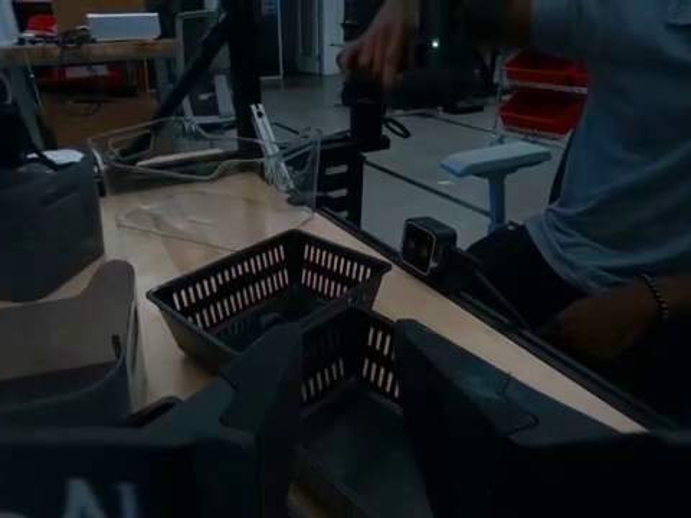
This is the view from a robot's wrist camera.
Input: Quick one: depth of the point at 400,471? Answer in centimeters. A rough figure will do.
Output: 27 centimeters.
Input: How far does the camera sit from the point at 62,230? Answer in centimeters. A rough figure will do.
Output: 38 centimeters.
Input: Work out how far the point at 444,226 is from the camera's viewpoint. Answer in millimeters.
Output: 442 millimeters.
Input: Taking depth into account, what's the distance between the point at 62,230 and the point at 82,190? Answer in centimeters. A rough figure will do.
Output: 4 centimeters.
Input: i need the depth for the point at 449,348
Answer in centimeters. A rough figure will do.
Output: 9 centimeters.
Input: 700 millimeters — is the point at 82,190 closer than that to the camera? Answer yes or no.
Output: Yes.
